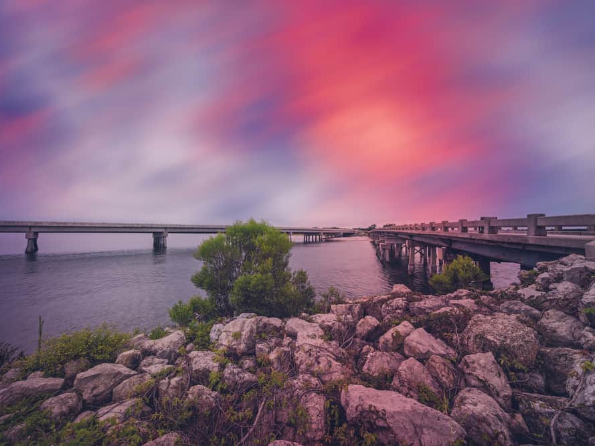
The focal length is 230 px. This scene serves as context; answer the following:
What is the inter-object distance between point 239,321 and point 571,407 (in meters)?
9.35

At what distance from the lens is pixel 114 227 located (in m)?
70.5

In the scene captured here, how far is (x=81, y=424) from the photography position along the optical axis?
537 centimetres

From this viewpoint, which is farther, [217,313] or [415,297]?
[217,313]

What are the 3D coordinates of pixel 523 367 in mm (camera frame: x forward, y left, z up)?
(5565, -5562, -3586)

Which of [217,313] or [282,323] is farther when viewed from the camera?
[217,313]

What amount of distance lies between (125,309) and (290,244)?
61.6 ft

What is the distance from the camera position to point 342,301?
552 inches

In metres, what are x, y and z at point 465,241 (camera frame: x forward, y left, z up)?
(22.75, -16.83, -1.94)

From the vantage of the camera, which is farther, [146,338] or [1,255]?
[1,255]

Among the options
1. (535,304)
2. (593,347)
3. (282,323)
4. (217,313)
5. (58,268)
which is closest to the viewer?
(593,347)

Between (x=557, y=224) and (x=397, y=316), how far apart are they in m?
9.56

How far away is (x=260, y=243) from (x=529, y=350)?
13237 millimetres

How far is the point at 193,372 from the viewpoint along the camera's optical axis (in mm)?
7027

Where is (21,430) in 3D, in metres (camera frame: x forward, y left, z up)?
(5.30, 6.50, -4.93)

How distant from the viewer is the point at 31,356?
8.57m

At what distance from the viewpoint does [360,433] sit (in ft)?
15.6

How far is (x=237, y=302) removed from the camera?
548 inches

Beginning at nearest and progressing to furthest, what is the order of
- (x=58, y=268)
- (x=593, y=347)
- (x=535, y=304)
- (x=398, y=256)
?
(x=593, y=347) → (x=535, y=304) → (x=58, y=268) → (x=398, y=256)

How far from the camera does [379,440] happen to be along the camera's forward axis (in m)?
4.51

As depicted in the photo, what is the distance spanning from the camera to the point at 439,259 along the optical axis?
1253 inches

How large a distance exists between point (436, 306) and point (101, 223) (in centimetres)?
8841

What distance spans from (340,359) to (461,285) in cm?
1494
